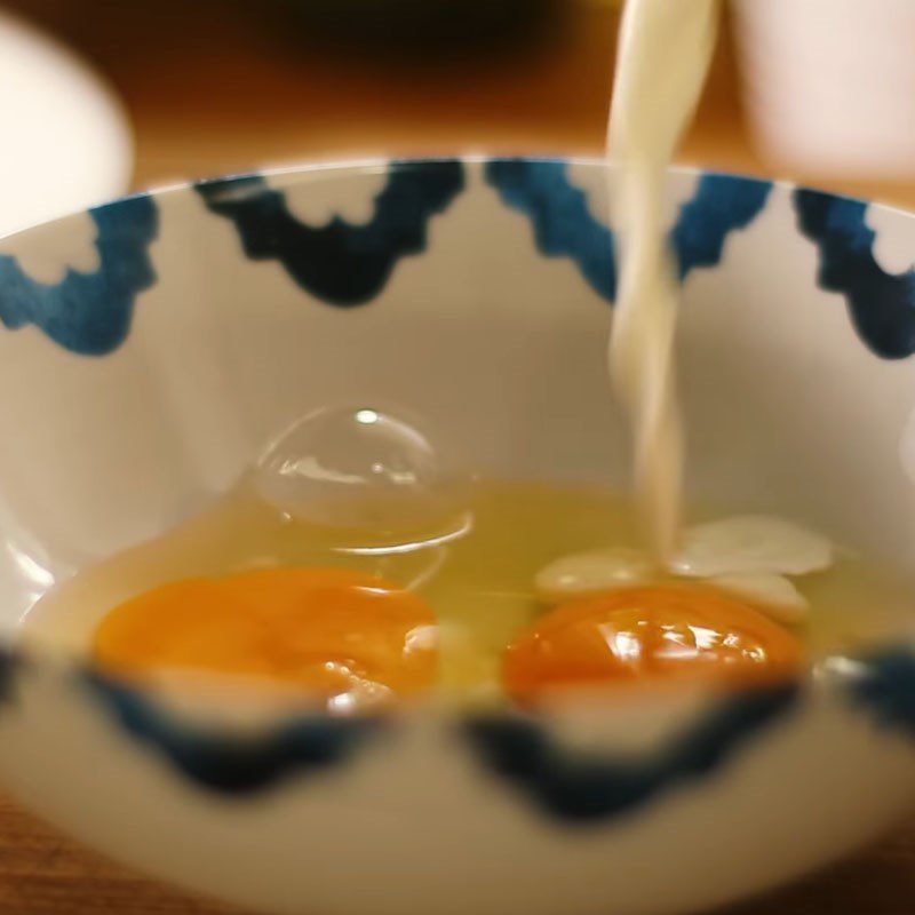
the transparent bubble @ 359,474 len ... 1.1 inches
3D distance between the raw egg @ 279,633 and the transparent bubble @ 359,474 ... 2.0 inches
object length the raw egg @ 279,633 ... 1.6 inches
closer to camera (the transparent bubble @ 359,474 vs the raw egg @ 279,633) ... the raw egg
